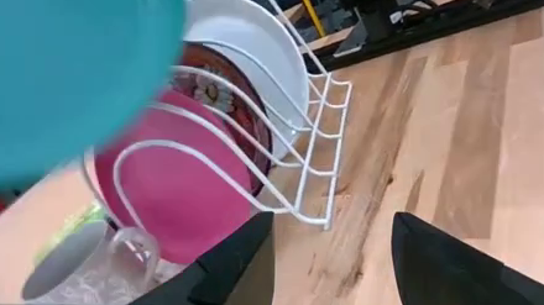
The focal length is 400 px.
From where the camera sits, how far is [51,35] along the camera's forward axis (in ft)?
0.899

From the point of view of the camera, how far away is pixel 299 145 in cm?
53.1

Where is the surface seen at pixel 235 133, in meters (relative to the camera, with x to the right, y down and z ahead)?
(-0.037, -0.019, 0.409)

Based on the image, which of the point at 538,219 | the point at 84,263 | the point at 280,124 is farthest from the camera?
the point at 280,124

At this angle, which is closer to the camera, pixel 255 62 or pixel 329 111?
pixel 255 62

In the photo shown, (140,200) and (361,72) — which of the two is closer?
(140,200)

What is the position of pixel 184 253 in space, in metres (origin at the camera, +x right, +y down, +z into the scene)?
(-0.094, 0.110, 0.435)

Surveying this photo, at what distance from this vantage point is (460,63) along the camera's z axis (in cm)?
47.5

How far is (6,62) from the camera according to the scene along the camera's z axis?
10.53 inches

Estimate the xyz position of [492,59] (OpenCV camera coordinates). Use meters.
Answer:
(0.250, -0.105, 0.444)

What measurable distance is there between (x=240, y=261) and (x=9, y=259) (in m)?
0.947

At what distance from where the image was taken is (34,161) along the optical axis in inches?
10.65

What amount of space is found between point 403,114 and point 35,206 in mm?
1012

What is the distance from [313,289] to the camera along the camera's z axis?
325mm

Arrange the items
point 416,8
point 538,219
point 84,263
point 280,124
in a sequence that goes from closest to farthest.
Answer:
point 538,219
point 84,263
point 280,124
point 416,8

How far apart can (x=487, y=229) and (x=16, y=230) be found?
105.2cm

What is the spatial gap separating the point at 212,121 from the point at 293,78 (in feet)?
0.422

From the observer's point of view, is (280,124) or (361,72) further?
(361,72)

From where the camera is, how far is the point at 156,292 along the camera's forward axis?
64mm

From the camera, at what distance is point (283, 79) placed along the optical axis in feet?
1.528

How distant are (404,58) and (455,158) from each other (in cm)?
25.6

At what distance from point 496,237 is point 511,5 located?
355 mm

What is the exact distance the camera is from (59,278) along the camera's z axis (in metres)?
0.435
